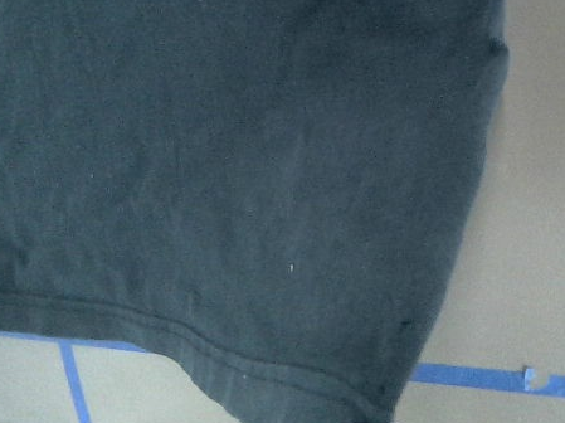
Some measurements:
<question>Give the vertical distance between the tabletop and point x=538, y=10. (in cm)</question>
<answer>Approximately 0.0 cm.</answer>
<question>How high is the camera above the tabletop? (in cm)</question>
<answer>Approximately 22.8 cm.</answer>
